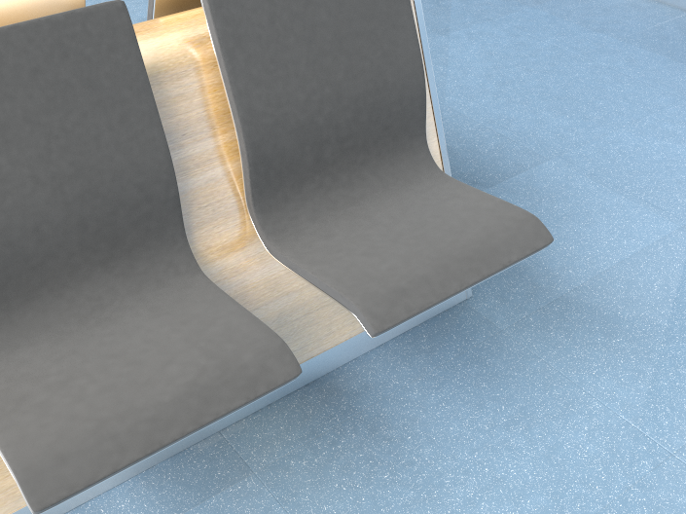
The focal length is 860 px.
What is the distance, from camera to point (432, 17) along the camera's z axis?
12.7ft

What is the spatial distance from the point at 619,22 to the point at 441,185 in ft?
7.32

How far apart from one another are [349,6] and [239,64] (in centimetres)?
30

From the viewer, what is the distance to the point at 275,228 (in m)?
1.84

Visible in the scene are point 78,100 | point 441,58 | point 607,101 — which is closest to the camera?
point 78,100

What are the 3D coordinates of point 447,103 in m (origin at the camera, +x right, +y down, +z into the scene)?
(0.38, -0.57, 3.17)

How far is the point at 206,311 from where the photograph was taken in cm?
162

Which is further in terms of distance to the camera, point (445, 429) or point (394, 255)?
point (445, 429)

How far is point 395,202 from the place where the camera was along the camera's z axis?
6.37 ft

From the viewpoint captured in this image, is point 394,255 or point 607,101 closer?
point 394,255

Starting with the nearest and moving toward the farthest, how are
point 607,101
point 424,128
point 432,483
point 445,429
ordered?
point 432,483, point 445,429, point 424,128, point 607,101

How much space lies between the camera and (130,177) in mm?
1608

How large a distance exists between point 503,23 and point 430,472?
99.3 inches

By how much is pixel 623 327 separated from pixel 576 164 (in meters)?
0.80

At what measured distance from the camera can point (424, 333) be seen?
2.17 meters

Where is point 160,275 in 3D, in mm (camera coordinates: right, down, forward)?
(-362, 37, 1700)

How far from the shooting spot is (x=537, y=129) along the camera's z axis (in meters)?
3.01

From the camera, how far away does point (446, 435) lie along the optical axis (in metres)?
1.90

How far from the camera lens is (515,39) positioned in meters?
3.66

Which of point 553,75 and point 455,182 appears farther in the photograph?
point 553,75

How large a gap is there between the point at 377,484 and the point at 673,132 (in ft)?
6.06

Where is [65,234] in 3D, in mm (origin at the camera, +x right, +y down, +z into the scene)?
(-508, -42, 1566)

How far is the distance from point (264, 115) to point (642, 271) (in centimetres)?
121
